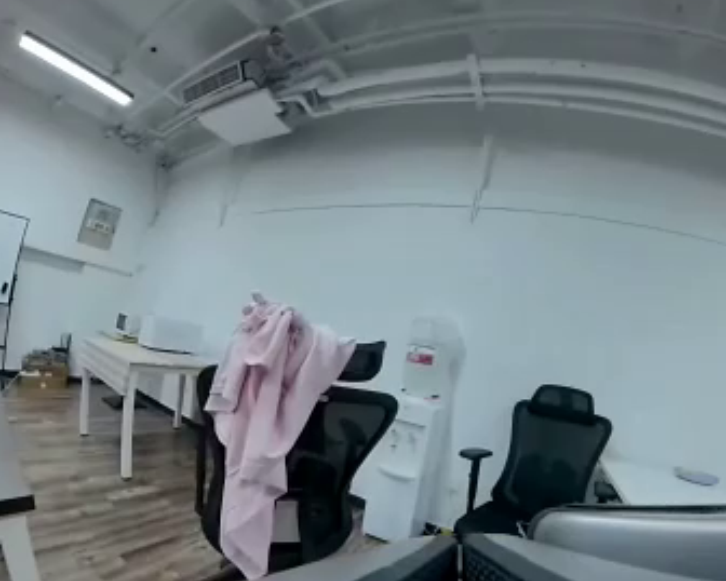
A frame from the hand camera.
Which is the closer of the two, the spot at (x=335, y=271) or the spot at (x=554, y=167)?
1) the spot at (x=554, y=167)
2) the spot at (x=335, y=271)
1) the spot at (x=554, y=167)
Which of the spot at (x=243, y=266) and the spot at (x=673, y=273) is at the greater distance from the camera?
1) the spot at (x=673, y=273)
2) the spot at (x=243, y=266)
2) the spot at (x=243, y=266)
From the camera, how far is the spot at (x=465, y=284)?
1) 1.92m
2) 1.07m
1) 1.92m
